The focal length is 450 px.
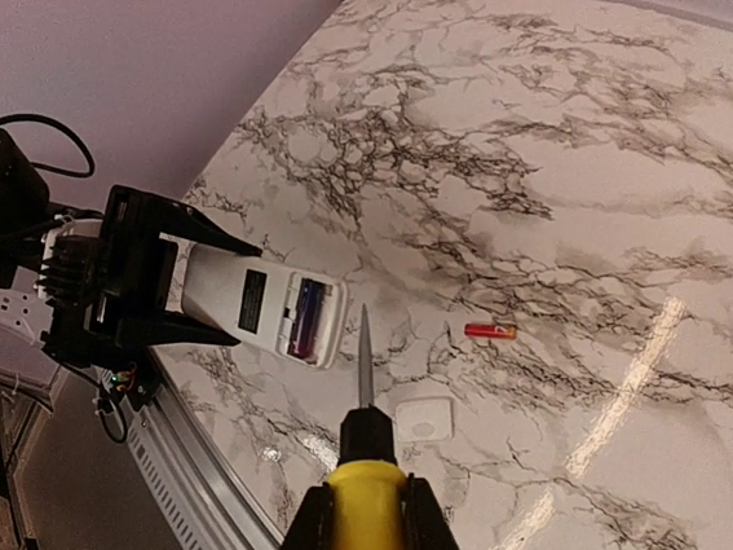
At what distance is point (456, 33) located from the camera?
53.7 cm

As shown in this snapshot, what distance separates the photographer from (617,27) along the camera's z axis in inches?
16.21

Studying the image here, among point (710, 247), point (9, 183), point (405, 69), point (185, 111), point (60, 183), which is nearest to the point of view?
point (9, 183)

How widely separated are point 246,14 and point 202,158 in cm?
28.2

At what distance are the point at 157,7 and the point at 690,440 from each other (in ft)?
2.86

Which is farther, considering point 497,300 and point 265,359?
point 265,359

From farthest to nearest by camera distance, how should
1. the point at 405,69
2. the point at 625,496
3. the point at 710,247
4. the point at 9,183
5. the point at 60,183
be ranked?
1. the point at 60,183
2. the point at 405,69
3. the point at 710,247
4. the point at 625,496
5. the point at 9,183

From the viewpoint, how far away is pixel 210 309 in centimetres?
27.8

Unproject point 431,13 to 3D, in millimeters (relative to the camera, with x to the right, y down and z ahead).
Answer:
(98, -386, 581)

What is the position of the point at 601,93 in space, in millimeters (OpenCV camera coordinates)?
(244, -186, 392)

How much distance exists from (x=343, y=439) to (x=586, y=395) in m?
0.27

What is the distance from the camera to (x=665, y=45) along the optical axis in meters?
0.37

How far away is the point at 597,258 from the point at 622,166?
96mm

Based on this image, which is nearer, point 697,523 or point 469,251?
point 697,523

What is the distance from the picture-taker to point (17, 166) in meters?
0.21

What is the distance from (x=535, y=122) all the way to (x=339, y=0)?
2.011 feet

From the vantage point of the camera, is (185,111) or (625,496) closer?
(625,496)

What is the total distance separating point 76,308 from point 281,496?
0.965ft

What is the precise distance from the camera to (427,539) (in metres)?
0.07

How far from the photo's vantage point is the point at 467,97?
1.571 feet

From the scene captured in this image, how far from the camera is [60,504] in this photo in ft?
1.85

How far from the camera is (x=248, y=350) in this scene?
48.6 cm

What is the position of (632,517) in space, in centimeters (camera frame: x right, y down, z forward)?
(19.1, 17.1, 24.7)
